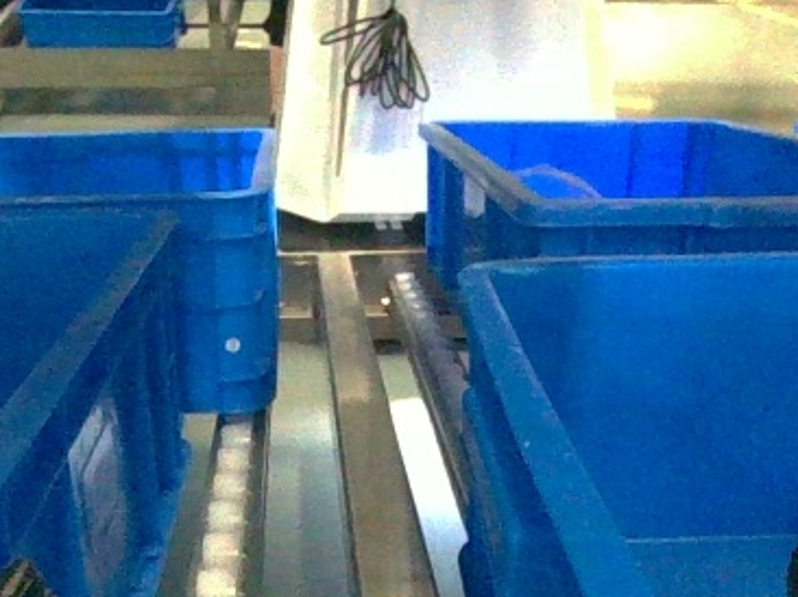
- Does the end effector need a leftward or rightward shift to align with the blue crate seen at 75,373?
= left
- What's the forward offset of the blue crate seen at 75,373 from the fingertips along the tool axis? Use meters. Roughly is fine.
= 0.19
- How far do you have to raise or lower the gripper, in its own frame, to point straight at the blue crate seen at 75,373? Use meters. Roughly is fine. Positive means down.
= 0.08
